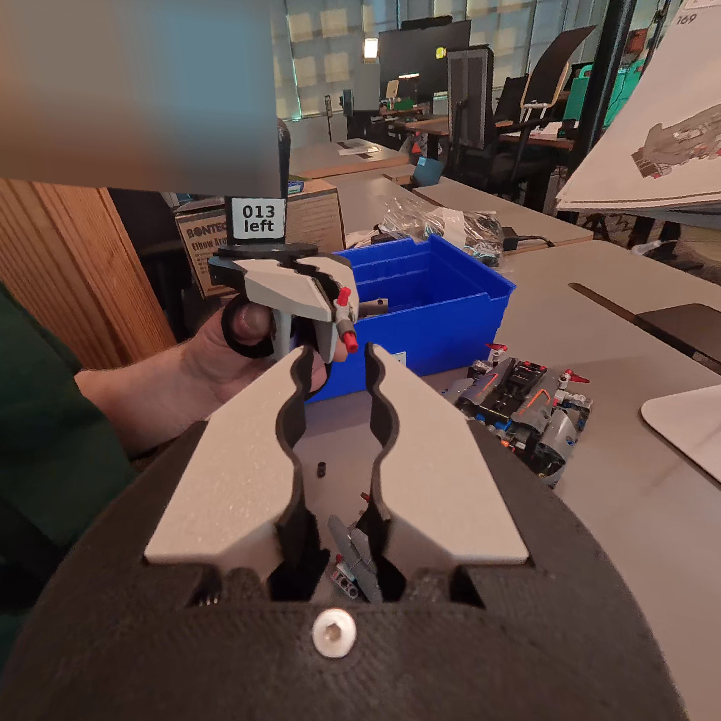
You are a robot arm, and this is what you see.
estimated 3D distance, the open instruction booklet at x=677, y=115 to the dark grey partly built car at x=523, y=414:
27.6 cm
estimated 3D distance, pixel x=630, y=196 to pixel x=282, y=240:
29.0 cm
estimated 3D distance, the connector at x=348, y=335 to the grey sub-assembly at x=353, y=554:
17.0 cm
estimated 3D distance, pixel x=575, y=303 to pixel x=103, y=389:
62.4 cm
